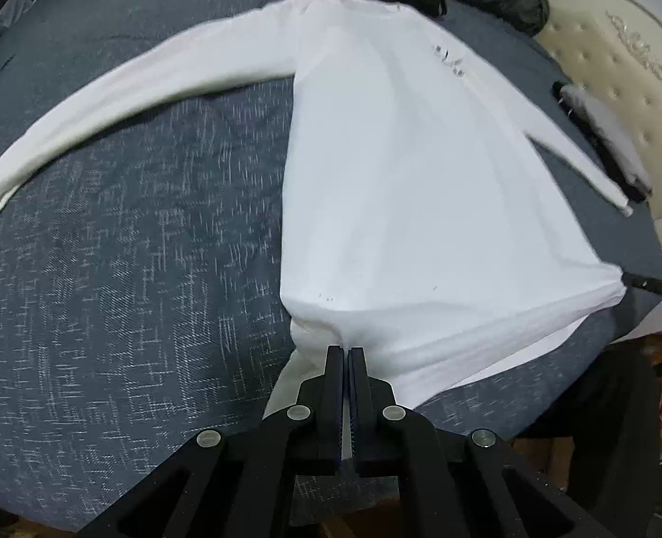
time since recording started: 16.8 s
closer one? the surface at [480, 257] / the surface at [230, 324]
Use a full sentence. Of the surface at [480, 257] and the surface at [230, 324], the lower depth value goes to the surface at [230, 324].
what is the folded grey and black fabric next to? it's next to the cream tufted headboard.
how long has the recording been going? 16.8 seconds
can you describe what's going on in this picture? a white long-sleeved top is spread out on a dark blue-grey patterned bed, with its sleeves stretched out to the sides. a black gripper at the bottom is at its lower hem, and another dark tool tip reaches the hem's corner on the right. a cream tufted headboard and some folded grey and black fabric are visible at the upper right.
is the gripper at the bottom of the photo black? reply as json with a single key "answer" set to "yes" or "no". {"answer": "yes"}
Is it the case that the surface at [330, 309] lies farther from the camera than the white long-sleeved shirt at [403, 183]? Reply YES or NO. NO
